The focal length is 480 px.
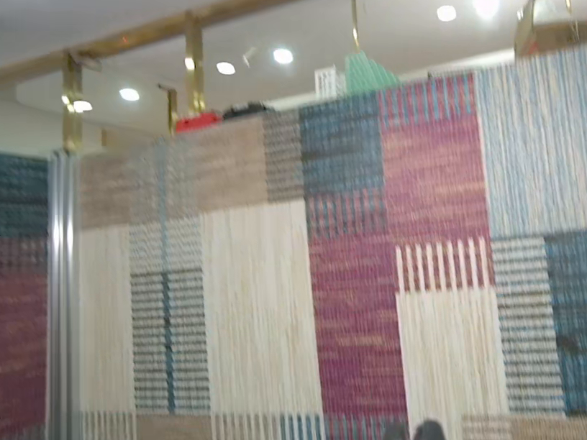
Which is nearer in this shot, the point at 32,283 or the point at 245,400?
the point at 245,400

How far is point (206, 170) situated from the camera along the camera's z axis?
846 millimetres

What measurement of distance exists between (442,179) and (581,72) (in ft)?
0.721

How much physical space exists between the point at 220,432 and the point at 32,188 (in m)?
0.517

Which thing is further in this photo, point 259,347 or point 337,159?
point 259,347

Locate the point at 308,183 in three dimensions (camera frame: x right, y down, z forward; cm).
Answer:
(2.9, -5.3, 74.4)

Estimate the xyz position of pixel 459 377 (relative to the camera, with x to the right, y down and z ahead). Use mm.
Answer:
(224, 198, 632)

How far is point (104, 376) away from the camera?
973 millimetres

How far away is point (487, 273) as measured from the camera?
1.987 feet

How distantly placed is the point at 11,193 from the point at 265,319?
1.591 ft

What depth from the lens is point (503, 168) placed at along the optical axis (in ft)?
1.930

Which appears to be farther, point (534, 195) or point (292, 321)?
point (292, 321)

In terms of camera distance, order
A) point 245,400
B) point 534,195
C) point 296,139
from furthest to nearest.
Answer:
1. point 245,400
2. point 296,139
3. point 534,195

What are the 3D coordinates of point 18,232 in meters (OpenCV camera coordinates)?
(-0.444, 0.014, 0.963)

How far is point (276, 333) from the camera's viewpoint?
30.80 inches

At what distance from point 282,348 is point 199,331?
0.510ft

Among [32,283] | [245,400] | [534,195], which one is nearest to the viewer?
[534,195]

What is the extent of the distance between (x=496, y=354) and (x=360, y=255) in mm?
226

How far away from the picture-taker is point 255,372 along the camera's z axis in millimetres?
804

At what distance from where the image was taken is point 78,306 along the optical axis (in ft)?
3.303

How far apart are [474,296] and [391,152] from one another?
0.218 m

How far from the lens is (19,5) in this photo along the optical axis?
2615 mm

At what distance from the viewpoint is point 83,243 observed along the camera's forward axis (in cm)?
100.1
